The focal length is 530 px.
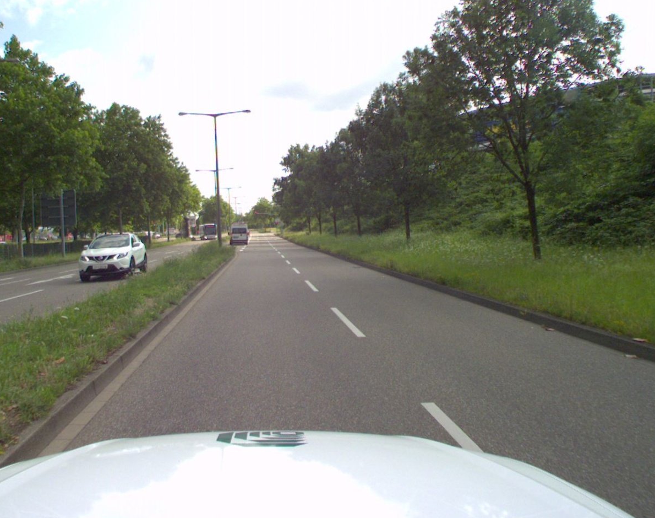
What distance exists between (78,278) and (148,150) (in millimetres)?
36037

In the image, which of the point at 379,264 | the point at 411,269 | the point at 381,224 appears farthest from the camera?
the point at 381,224

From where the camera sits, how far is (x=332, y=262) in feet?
84.4

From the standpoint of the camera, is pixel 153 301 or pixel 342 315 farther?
pixel 342 315

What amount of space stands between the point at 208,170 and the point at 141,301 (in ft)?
214

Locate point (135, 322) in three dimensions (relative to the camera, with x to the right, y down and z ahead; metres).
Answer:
(-2.74, 0.88, 7.25)

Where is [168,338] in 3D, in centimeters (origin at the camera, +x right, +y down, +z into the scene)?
(-236, 115, 760)

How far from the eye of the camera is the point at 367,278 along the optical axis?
685 inches

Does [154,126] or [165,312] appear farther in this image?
[154,126]

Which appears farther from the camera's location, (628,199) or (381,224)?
(381,224)

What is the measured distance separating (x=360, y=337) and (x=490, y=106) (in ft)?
37.6

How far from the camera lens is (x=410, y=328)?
8.62 m

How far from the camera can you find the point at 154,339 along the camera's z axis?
753cm

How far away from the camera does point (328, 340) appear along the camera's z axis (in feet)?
25.1

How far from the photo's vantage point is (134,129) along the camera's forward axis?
53.3m

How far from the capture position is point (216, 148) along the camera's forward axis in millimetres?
38676

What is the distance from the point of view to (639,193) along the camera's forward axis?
20.7 metres

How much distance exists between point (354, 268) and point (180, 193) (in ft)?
171

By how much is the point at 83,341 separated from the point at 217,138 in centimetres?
3506

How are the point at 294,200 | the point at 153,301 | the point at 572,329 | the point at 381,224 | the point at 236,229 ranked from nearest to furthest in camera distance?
the point at 572,329 → the point at 153,301 → the point at 381,224 → the point at 236,229 → the point at 294,200

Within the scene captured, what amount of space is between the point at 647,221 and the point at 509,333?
41.6ft

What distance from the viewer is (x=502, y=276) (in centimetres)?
1236

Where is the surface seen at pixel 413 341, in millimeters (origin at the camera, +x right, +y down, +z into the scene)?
(1082, 1089, 7562)
